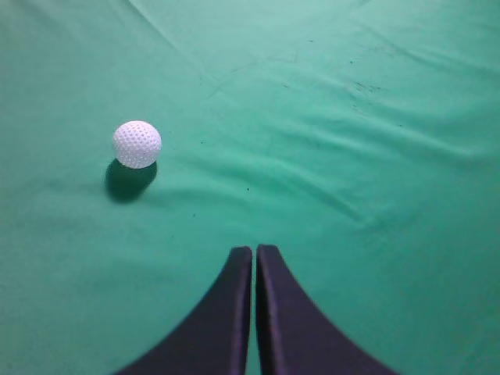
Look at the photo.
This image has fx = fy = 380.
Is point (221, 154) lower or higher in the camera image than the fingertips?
higher
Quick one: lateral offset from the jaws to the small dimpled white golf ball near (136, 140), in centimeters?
9.4cm left
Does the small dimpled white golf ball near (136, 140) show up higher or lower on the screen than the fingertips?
higher
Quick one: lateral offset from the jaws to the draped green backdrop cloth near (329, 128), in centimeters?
7.6cm right
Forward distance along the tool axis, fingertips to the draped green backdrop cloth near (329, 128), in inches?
11.1in
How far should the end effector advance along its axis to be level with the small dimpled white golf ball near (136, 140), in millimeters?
195mm
